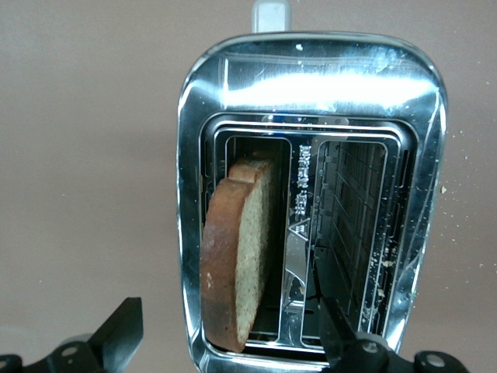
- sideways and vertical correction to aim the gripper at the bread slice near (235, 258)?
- Right by 0.3 cm; up by 3.1 cm
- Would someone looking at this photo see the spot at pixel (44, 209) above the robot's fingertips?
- Yes
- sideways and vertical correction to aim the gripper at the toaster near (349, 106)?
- Right by 6.1 cm; up by 10.5 cm
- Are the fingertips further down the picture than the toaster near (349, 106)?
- Yes
